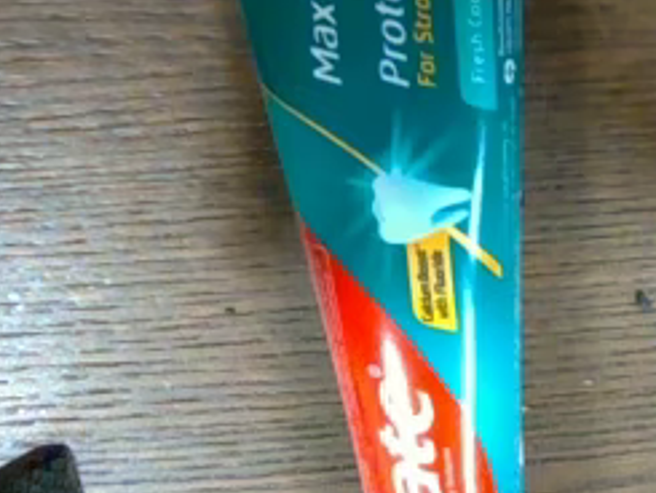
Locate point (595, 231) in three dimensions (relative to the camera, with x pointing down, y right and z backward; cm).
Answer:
(-0.2, 3.4, -10.6)

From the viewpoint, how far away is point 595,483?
0.130m

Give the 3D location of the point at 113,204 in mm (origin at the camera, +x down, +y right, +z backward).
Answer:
(-5, -25, -113)

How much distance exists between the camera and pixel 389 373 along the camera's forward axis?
98 millimetres

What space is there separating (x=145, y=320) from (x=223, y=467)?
0.028m

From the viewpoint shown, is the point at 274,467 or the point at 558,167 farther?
the point at 274,467

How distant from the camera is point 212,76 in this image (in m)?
0.102

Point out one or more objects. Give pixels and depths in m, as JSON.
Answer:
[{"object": "toothpaste tube", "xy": [411, 100], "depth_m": 0.084}]

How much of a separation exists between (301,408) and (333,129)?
0.053 m

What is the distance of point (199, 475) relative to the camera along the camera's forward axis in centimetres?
13.8

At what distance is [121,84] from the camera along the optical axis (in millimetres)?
104

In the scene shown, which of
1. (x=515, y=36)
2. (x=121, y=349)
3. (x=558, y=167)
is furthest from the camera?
(x=121, y=349)

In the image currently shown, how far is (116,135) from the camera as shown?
0.354 ft

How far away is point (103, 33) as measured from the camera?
10.1 centimetres

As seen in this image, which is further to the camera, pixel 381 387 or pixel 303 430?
pixel 303 430

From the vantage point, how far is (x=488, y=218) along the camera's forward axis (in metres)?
0.088
